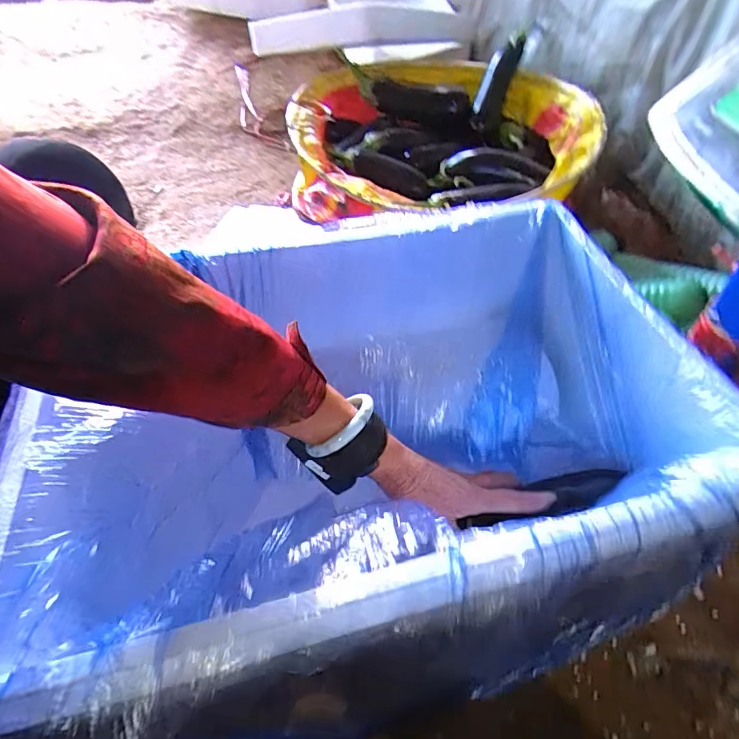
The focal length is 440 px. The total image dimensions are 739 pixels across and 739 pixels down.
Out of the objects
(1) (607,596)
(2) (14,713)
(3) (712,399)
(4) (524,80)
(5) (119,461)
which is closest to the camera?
(2) (14,713)

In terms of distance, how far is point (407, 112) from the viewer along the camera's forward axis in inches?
37.81

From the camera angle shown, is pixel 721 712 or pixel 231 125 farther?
pixel 231 125

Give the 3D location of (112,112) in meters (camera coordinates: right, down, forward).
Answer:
(-0.719, -0.719, 1.221)

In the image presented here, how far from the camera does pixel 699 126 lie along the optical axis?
325 mm

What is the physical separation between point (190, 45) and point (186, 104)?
0.331 metres

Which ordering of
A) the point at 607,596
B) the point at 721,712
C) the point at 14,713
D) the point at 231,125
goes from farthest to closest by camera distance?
the point at 231,125 → the point at 721,712 → the point at 607,596 → the point at 14,713

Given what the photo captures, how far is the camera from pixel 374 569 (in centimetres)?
24.1

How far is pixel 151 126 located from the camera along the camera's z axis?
118.1 centimetres

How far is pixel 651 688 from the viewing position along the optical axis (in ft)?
1.559

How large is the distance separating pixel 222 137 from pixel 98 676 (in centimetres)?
127.0

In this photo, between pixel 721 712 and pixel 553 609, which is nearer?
pixel 553 609

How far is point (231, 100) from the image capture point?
1.213 m

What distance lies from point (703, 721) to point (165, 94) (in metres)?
1.673

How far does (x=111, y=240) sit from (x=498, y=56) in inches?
46.33

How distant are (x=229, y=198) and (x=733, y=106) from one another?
38.04 inches

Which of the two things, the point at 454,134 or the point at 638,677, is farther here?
the point at 454,134

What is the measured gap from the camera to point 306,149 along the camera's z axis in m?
0.879

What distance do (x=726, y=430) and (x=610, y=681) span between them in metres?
0.341

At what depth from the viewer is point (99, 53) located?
1387 millimetres

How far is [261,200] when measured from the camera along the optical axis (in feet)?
3.350

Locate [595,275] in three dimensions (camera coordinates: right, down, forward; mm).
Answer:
(222, -93, 431)

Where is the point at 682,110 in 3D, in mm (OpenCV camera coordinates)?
(242, -200, 337)
